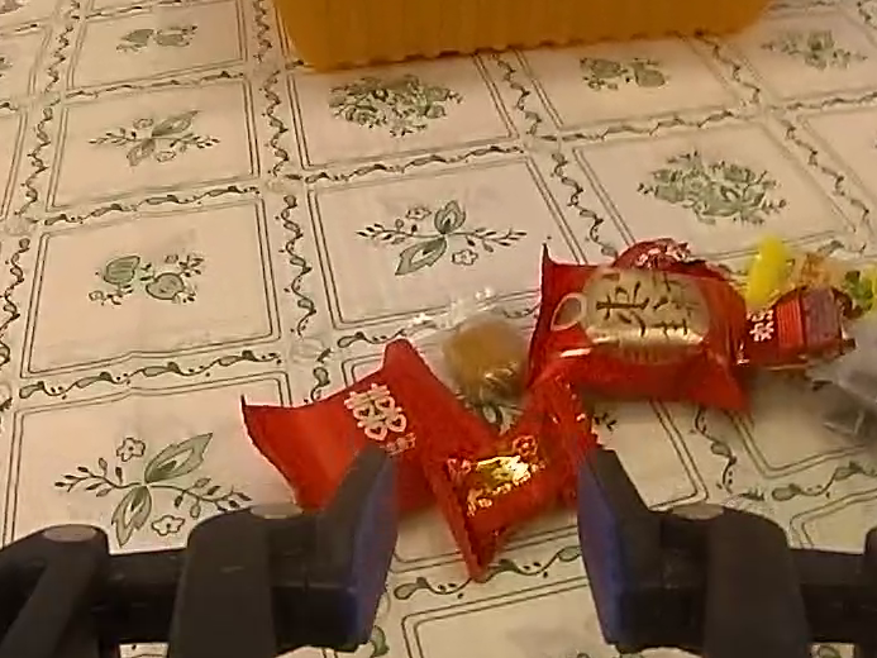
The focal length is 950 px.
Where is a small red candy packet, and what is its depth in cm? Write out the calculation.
Pixel: (527, 471)
Edges: (451, 527), (586, 416)
Span in pixels = √((586 − 451)² + (527 − 416)²) = 175 px
Physical span ≈ 4.4 cm
Depth = focal length × physical span ÷ span in pixels = 950 × 4.4 ÷ 175 = 23.9 cm
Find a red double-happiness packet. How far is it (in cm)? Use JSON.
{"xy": [400, 409], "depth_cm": 22.9}
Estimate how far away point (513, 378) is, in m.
0.261
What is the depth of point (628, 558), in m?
0.099
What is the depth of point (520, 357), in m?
0.264
